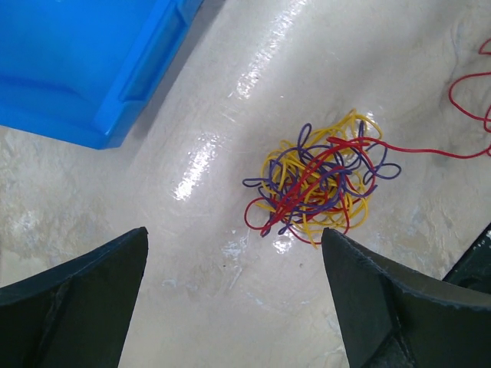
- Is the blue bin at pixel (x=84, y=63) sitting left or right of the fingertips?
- That's left.
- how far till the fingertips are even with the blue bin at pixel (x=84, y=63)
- 16.7 centimeters ahead.
